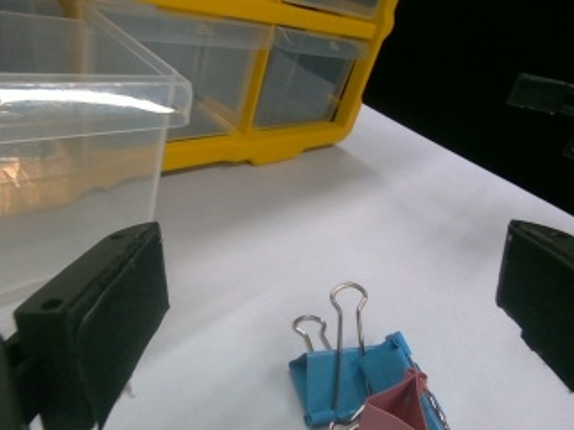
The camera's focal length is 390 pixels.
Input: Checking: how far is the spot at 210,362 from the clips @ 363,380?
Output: Roughly 6.7 cm.
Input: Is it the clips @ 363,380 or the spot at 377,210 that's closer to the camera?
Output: It looks like the clips @ 363,380 is nearer.
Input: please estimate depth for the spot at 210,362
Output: It's about 16.8 cm away.
